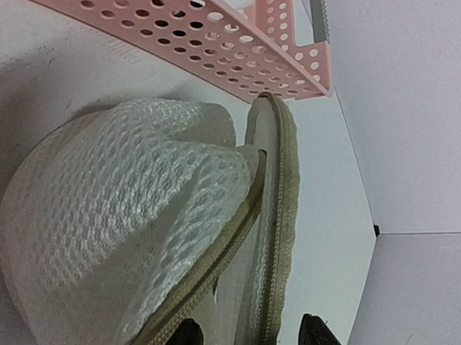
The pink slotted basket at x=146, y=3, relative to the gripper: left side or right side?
Pretty sure it's left.
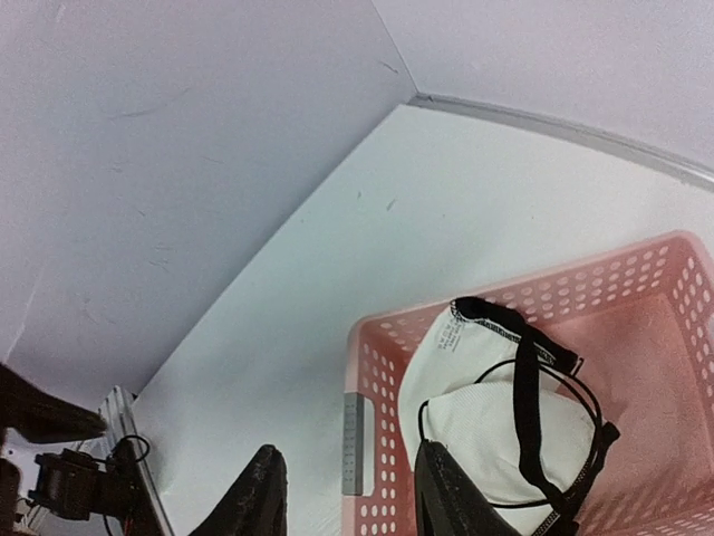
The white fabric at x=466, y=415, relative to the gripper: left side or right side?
Pretty sure it's right.
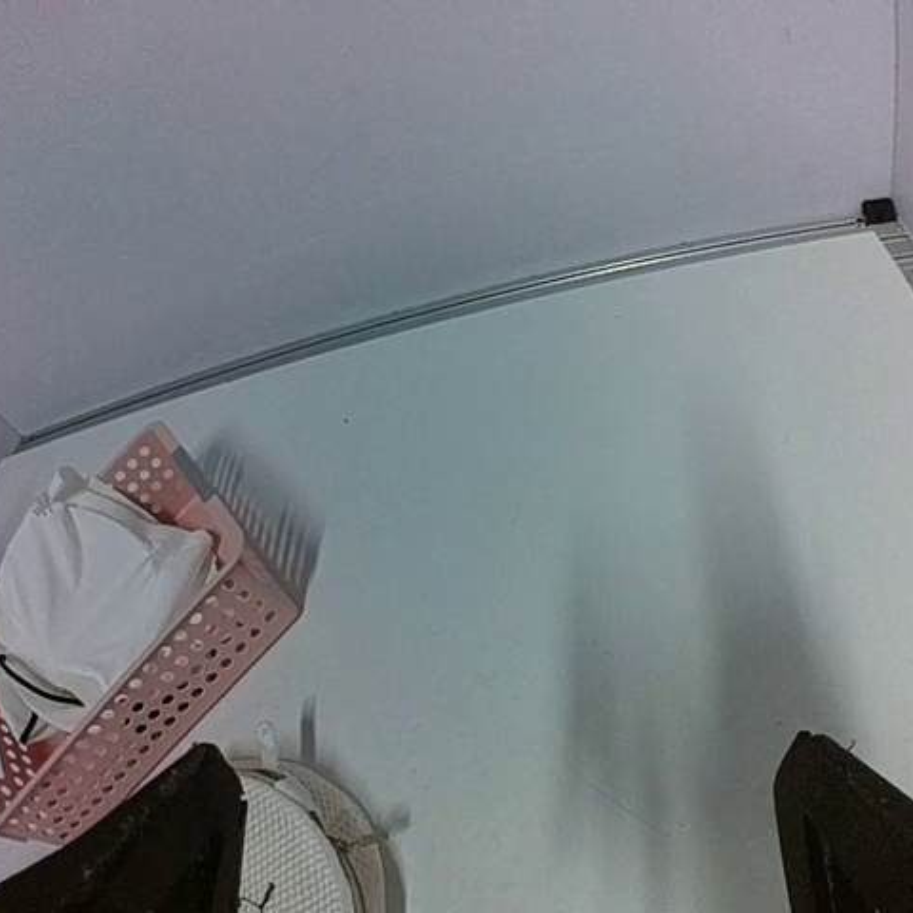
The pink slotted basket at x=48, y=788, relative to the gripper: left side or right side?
Pretty sure it's left.
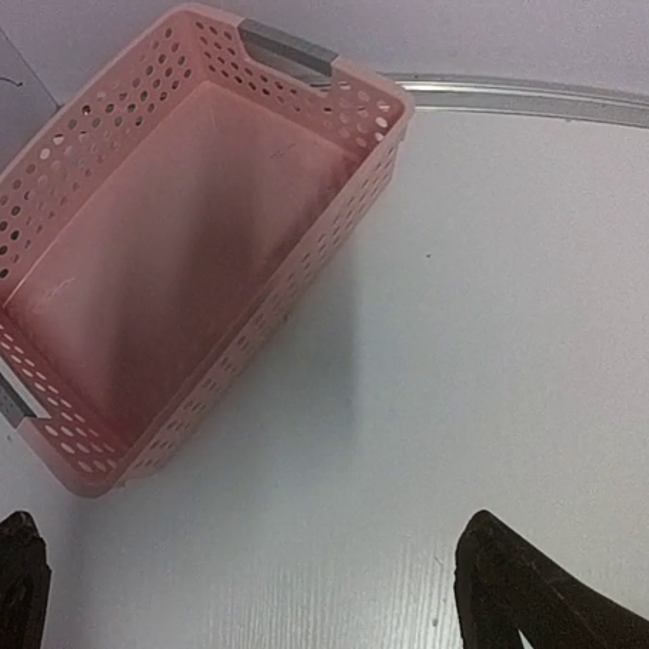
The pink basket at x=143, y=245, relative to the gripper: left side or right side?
Pretty sure it's left.
